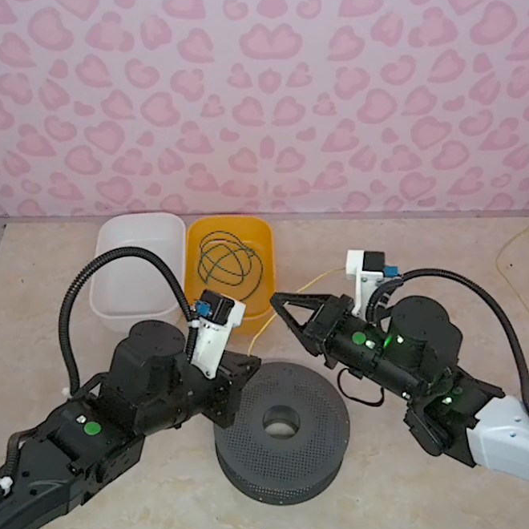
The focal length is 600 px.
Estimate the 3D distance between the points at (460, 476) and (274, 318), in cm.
40.9
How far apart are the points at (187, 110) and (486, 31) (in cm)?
51.4
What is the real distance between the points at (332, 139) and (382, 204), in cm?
21.0
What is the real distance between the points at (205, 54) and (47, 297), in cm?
52.3
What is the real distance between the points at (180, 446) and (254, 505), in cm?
14.3
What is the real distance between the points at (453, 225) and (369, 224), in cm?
17.2
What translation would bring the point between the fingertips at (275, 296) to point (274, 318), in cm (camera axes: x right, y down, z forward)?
-0.2, 2.6, -1.4
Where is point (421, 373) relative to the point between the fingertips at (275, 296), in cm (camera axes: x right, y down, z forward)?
14.0, 7.1, -14.5
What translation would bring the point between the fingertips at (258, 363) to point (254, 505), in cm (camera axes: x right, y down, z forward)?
-0.2, 22.0, 10.3
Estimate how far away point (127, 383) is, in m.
0.572
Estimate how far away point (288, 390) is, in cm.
91.1
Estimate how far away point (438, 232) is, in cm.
121.1
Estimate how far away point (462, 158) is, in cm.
116.3
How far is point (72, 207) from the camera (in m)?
1.255
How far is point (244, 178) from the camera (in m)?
1.197
